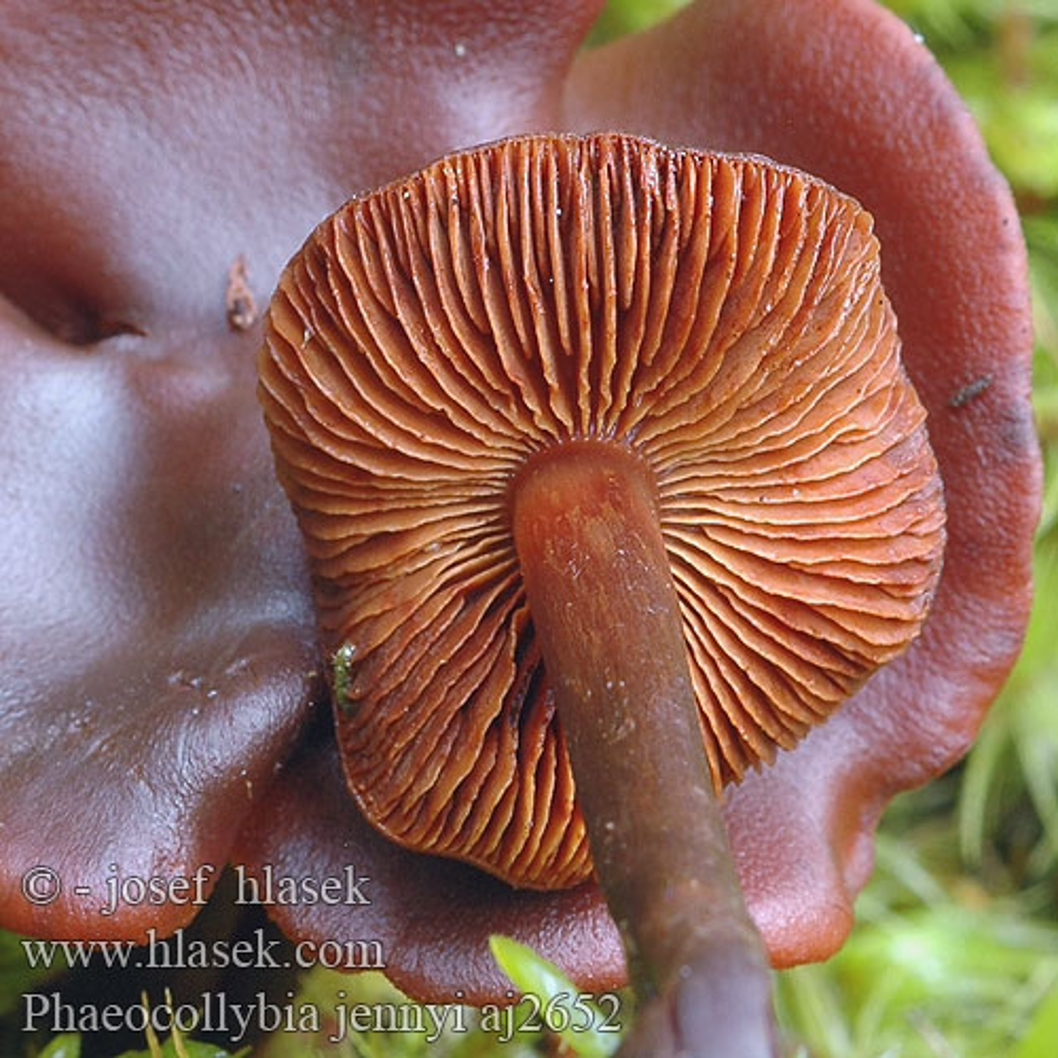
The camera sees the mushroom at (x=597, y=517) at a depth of 0.076 metres.
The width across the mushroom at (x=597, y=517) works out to 0.023 metres.
